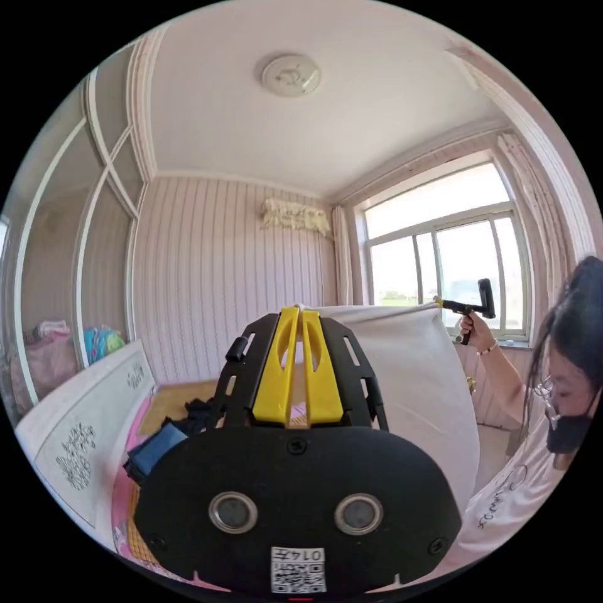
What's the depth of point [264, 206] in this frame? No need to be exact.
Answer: 2.3 m
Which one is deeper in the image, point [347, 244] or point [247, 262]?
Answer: point [347, 244]
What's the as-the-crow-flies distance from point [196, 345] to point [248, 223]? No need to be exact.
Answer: 1.7 m
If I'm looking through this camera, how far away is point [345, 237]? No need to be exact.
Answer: 2.9 m
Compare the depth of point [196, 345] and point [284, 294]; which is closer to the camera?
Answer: point [196, 345]
